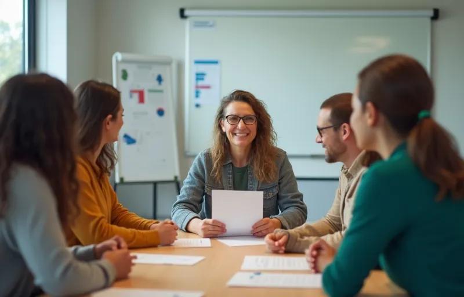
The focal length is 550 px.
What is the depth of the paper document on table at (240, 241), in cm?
225.2
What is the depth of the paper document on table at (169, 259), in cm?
189.6
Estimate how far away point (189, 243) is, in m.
2.19
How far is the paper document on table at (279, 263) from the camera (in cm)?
185.4
